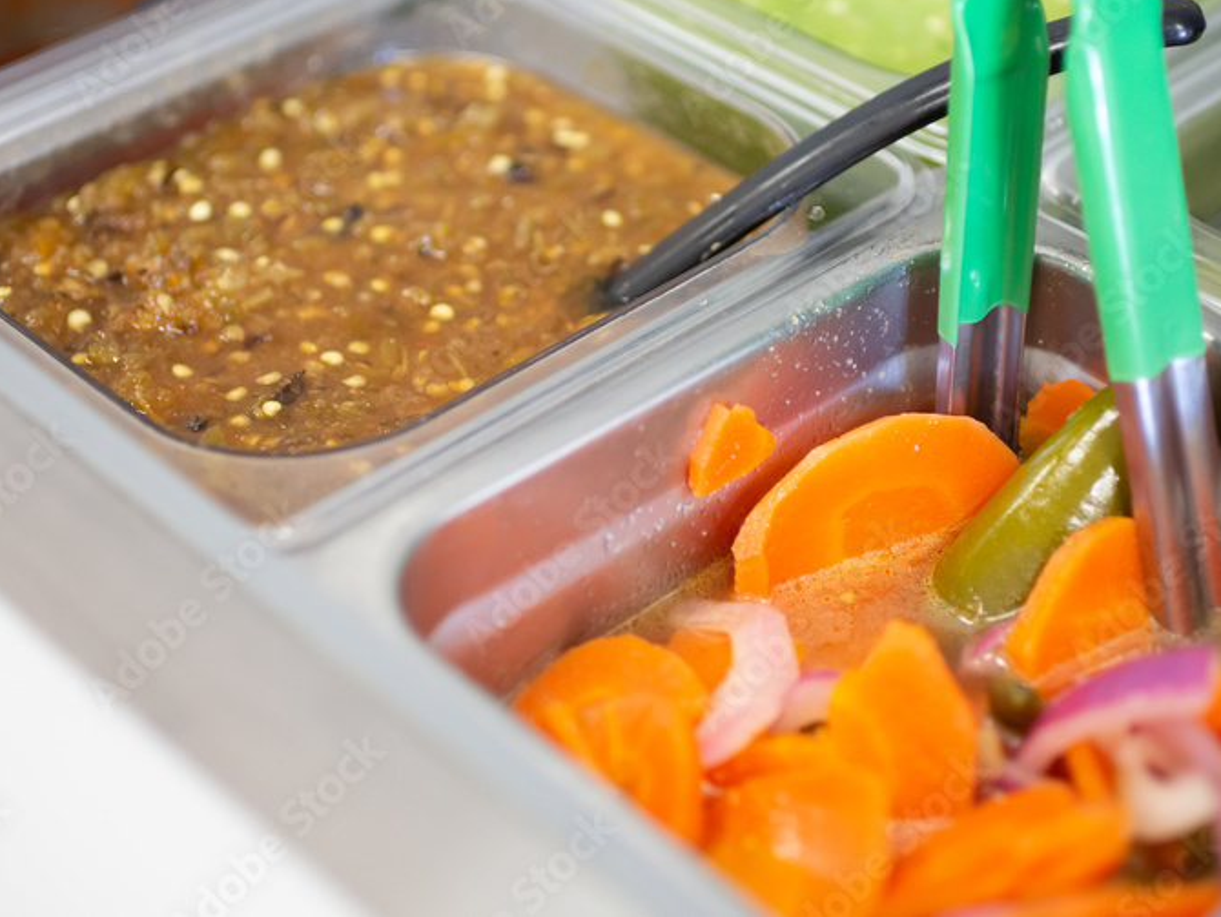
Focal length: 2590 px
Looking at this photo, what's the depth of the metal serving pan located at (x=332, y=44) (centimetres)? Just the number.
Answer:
63.2
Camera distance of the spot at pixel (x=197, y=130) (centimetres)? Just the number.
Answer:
60.9
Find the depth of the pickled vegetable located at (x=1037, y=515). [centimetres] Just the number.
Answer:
47.9
